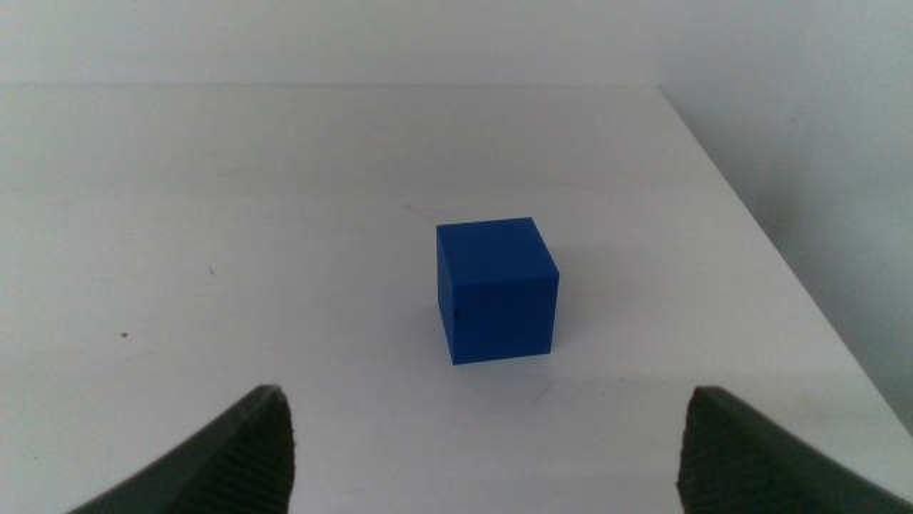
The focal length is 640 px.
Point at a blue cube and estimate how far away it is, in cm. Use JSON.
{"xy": [495, 264], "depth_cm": 29.6}
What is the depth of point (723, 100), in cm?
63.0
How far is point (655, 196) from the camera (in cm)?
44.8
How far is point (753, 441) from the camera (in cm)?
9.3
